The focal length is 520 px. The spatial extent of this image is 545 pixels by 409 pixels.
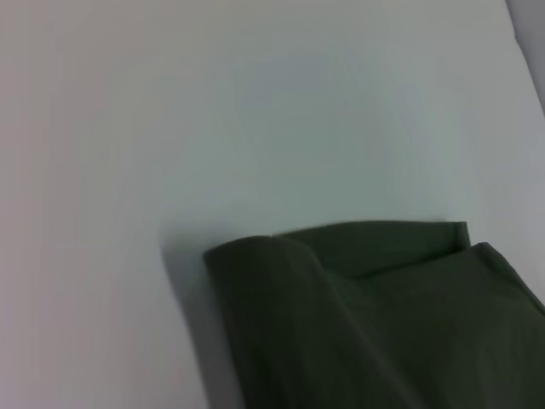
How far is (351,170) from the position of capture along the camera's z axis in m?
0.301

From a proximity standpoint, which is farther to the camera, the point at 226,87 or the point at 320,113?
the point at 320,113

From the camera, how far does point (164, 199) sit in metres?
0.196

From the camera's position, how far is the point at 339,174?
29.0 cm

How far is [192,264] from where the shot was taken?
0.645ft

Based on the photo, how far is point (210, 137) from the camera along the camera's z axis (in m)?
0.224

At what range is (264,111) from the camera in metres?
0.257

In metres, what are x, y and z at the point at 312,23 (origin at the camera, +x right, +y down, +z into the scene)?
(0.027, -0.112, 0.317)

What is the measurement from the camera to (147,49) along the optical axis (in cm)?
21.3

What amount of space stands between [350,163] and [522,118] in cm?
41.3

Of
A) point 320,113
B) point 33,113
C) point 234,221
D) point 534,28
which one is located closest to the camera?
point 33,113

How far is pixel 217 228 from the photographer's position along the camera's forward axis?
0.211 m

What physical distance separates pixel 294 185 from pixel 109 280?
11.4cm

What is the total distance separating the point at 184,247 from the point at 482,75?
1.529 feet

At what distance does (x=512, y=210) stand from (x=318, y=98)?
11.35 inches

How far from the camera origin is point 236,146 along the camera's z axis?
0.234 meters

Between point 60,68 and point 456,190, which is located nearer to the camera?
point 60,68

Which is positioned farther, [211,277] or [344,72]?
[344,72]

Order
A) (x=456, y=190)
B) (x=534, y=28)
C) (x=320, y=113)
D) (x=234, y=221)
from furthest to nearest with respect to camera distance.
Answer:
(x=534, y=28) → (x=456, y=190) → (x=320, y=113) → (x=234, y=221)

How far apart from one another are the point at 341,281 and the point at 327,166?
6.4 cm

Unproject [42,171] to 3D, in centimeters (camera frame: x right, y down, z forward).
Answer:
(-7.1, -1.1, 16.5)

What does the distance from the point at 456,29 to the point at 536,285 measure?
263mm

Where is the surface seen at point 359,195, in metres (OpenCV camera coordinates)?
(0.054, -0.007, 0.300)
